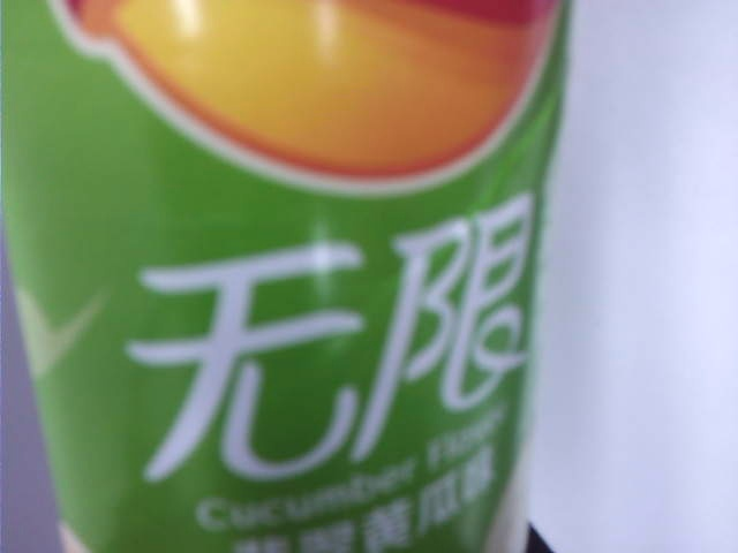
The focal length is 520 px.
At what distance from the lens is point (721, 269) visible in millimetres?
266

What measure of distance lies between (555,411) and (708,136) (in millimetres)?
168

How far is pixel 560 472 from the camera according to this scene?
0.28m

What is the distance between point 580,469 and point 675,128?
0.19 meters

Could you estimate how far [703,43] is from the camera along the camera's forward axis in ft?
0.94

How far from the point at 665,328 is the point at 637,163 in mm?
92

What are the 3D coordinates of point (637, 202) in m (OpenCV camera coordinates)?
(0.141, -0.041, 0.287)

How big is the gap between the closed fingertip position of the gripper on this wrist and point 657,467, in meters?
0.23

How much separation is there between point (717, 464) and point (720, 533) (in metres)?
0.03

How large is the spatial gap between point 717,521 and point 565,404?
0.08m

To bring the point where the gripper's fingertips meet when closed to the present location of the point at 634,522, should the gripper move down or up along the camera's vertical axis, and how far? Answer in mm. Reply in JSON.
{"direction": "down", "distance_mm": 84}

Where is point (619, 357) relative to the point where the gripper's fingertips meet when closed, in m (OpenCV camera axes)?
(0.136, 0.004, 0.182)

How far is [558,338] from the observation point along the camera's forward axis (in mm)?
290

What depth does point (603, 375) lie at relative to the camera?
0.28 metres

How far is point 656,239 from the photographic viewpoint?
0.918 feet

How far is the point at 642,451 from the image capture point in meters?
0.27

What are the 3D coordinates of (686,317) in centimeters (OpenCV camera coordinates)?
(15.7, 2.0, 26.8)

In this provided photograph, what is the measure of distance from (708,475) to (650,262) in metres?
0.11

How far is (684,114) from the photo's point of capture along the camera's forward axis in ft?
0.94

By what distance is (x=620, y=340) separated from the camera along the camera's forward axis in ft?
0.91

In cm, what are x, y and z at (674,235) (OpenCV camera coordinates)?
(15.5, -2.2, 27.7)
